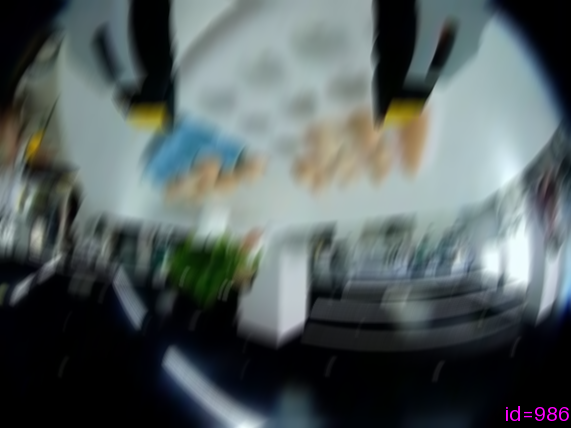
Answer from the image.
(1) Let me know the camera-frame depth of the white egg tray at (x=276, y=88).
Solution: Approx. 0.14 m
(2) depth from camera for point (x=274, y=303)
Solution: Approx. 3.17 m
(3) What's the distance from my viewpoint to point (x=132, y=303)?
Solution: Approx. 3.34 m
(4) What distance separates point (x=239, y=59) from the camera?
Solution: Approx. 0.11 m
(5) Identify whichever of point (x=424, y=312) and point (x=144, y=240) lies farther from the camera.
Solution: Point (x=144, y=240)
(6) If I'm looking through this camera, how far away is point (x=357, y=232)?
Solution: Approx. 2.57 m
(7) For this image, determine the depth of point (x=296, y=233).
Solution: Approx. 3.67 m
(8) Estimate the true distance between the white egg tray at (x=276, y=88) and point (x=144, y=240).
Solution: Approx. 6.97 m
